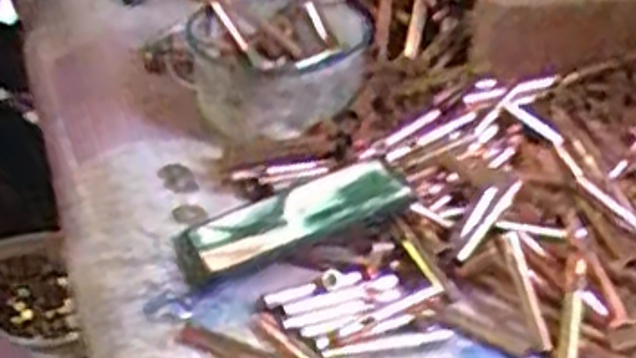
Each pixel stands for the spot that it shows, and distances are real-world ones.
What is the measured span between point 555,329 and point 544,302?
2.2cm

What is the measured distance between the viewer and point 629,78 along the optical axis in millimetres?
935

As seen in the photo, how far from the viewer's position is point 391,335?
668mm

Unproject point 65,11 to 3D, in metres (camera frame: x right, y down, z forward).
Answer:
(-0.267, -0.177, 1.116)

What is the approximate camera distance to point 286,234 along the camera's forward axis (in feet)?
2.393

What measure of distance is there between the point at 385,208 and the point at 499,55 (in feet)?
0.771

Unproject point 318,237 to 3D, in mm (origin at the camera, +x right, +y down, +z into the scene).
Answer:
(1, 41, 728)

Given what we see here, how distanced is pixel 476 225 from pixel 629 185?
14.6 cm

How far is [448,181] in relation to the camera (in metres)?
0.804

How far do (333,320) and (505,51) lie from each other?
34.1cm

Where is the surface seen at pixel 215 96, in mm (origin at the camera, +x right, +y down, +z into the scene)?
(-83, -66, 854)

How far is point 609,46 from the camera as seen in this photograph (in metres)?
0.934

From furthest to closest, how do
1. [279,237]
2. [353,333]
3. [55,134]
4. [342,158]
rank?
[55,134] → [342,158] → [279,237] → [353,333]

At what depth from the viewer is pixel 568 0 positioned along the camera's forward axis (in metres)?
0.910

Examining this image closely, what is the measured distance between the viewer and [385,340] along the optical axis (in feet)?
2.180

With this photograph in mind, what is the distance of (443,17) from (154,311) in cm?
42.8

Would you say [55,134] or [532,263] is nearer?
[532,263]

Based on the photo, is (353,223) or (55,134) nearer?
(353,223)

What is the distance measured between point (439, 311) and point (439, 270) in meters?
0.037

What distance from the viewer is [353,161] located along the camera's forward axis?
78.8 centimetres

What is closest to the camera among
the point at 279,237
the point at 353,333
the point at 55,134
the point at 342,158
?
the point at 353,333

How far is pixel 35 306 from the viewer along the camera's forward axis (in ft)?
4.192

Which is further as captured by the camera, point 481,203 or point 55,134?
point 55,134
